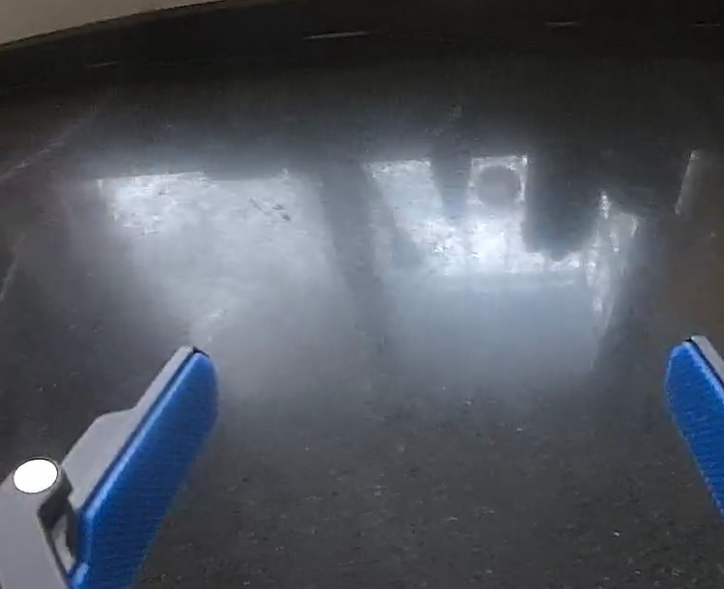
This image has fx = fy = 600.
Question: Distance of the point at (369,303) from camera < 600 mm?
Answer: Yes.

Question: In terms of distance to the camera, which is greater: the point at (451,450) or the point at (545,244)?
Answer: The point at (545,244).

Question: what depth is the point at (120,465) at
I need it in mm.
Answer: 85 mm.

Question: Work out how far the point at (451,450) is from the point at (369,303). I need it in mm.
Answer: 95 mm.

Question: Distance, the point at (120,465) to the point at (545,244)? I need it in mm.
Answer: 287 mm.

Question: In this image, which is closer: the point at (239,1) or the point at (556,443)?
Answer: The point at (556,443).

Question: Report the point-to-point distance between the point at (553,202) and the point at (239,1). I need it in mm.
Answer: 340 mm.

